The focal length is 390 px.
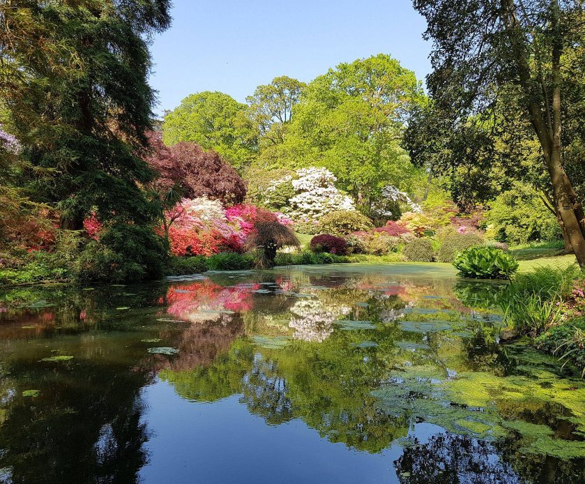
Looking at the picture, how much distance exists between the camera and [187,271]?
44.4 ft

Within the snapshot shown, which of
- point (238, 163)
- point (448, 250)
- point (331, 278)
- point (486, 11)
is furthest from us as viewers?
point (238, 163)

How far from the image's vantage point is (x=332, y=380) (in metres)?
3.45

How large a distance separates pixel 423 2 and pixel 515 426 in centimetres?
700

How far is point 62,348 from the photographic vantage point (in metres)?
4.28

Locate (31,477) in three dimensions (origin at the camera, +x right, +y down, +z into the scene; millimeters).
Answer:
(-1306, 1178, 1950)

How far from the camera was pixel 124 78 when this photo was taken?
1032 cm

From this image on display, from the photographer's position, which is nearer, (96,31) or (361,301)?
(361,301)

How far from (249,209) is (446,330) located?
16.3 metres

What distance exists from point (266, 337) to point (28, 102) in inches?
228

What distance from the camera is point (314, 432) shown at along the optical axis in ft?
8.43

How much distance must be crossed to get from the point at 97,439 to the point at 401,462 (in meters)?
1.80

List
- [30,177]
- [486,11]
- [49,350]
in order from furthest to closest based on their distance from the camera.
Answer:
1. [30,177]
2. [486,11]
3. [49,350]

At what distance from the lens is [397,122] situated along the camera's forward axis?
90.8 feet

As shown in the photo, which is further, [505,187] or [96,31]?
[96,31]

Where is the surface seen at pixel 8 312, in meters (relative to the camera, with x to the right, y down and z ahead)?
(-4.52, 1.12, 6.21)

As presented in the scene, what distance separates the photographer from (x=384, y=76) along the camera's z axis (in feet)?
92.0

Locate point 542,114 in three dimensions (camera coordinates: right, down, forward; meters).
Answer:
(4.31, -2.20, 6.71)

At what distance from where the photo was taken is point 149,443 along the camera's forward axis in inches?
93.1

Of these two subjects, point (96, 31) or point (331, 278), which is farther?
point (331, 278)

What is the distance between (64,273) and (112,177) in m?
2.65

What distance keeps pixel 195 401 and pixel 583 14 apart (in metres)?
7.43

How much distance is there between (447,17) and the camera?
6.77m
